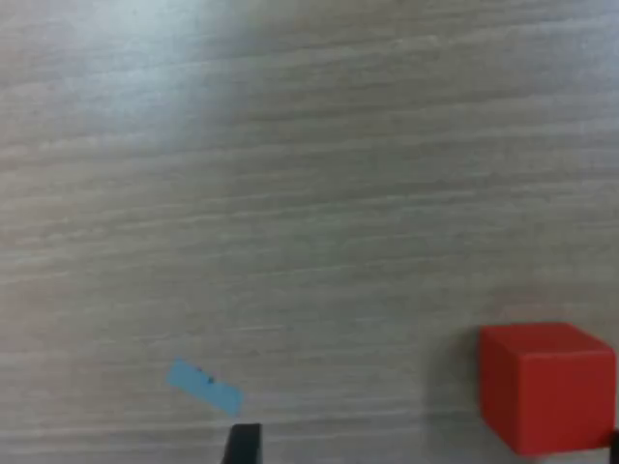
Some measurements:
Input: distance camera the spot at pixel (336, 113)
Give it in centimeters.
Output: 16.3 centimeters
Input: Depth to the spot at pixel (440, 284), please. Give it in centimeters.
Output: 16.8 centimeters
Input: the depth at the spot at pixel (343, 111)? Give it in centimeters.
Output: 16.3 centimeters
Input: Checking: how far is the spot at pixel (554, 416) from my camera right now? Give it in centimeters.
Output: 14.3 centimeters
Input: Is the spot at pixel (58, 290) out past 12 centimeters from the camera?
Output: yep
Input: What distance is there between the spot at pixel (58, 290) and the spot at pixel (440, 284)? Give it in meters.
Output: 0.111 meters
